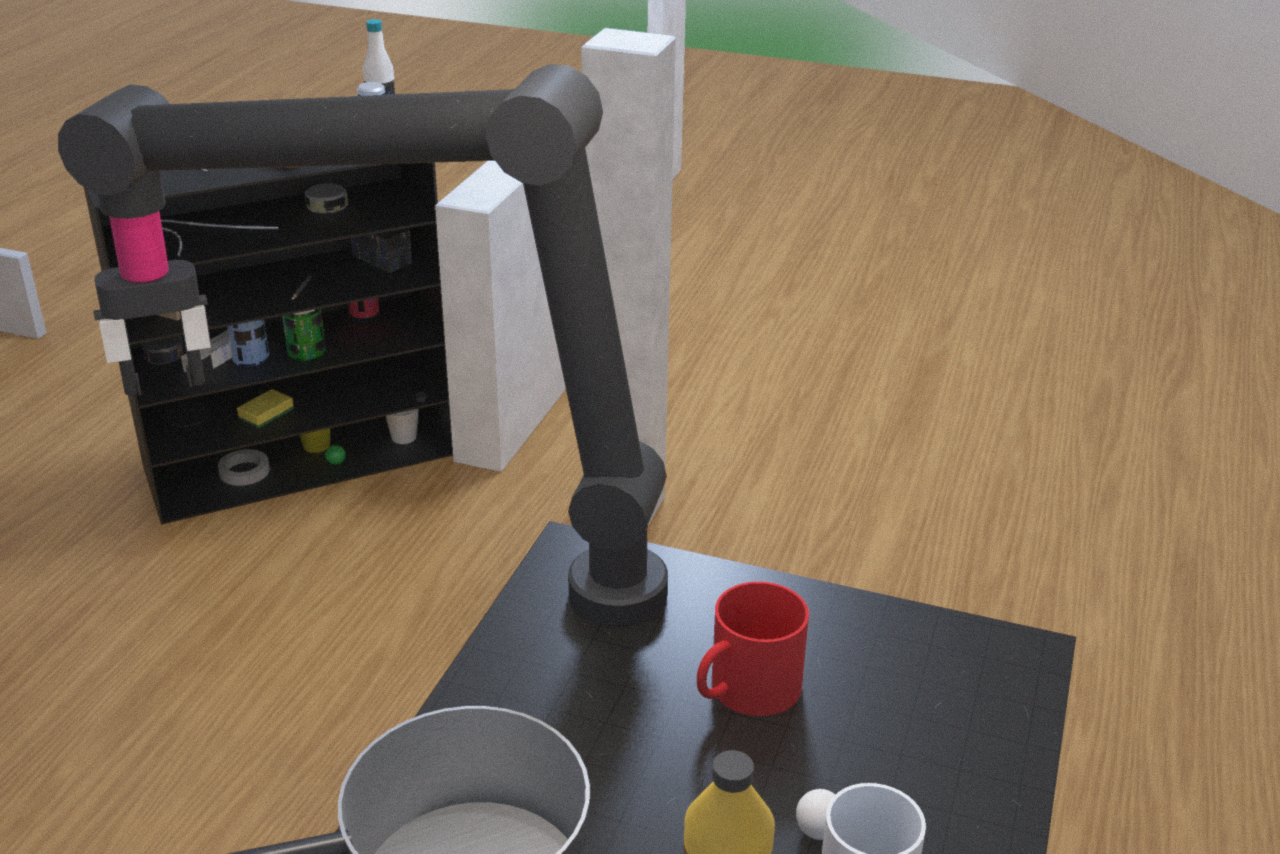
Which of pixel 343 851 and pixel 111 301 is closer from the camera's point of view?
pixel 343 851

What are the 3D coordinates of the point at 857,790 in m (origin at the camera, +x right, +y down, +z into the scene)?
(0.180, 0.300, 1.174)

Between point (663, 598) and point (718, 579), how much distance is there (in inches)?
3.25

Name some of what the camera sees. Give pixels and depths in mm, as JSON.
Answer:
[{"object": "ball", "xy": [813, 812], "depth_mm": 1225}]

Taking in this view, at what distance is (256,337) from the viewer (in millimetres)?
2945

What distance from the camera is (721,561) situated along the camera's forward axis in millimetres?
1582

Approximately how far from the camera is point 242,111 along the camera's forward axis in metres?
1.317

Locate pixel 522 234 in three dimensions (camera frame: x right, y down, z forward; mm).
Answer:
(-250, -410, 3026)

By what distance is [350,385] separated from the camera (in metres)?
3.197

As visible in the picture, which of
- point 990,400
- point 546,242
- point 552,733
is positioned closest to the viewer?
point 552,733

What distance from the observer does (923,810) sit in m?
1.277

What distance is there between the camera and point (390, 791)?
1.219m

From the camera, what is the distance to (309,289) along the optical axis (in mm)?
2966

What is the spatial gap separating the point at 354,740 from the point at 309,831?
0.682 feet

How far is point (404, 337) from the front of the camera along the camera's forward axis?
3092 mm

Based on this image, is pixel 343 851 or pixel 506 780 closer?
pixel 343 851

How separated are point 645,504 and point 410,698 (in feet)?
4.227

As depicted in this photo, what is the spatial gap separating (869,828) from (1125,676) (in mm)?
1597
